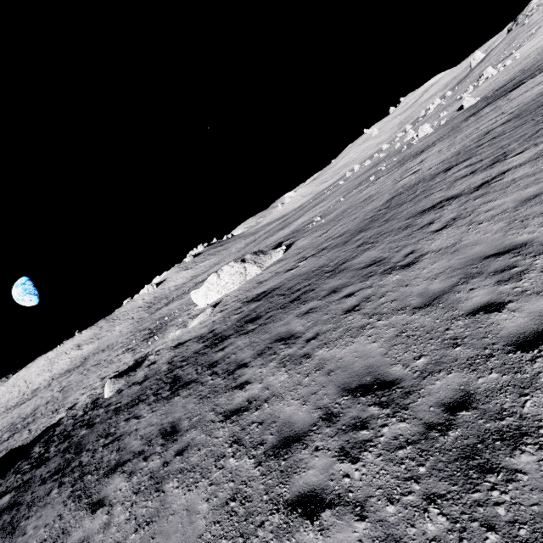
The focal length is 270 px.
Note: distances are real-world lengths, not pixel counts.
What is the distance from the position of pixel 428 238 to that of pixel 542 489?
735 centimetres

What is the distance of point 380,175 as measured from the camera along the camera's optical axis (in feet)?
101

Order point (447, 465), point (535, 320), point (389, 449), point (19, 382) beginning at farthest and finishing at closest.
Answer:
point (19, 382) > point (535, 320) > point (389, 449) > point (447, 465)

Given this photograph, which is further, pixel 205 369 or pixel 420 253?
pixel 205 369

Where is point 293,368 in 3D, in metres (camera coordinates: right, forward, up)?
(0.55, 6.59, -2.36)

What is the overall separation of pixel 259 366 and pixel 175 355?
30.9 ft

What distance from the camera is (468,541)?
2.35m

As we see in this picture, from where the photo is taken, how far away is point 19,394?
57.0 metres

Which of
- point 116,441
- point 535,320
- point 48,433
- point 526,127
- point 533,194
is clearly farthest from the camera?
point 48,433

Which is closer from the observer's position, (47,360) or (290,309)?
(290,309)

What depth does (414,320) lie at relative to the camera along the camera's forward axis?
548cm

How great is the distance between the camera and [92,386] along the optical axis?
76.1 ft

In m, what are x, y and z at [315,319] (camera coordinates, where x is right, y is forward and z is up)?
(1.35, 8.38, -1.48)

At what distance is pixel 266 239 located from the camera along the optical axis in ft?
162

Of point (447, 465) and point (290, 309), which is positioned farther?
point (290, 309)

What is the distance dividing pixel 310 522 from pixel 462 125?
3120cm

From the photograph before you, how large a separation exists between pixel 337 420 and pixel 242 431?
2.26 m

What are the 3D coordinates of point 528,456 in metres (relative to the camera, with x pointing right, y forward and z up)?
(2.47, 2.61, -1.78)

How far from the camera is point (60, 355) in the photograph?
66.8 metres

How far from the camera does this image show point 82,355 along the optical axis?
5769 cm

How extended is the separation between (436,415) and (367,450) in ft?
3.31

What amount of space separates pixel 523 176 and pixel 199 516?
11.6 m

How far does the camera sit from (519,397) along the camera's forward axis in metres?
3.11
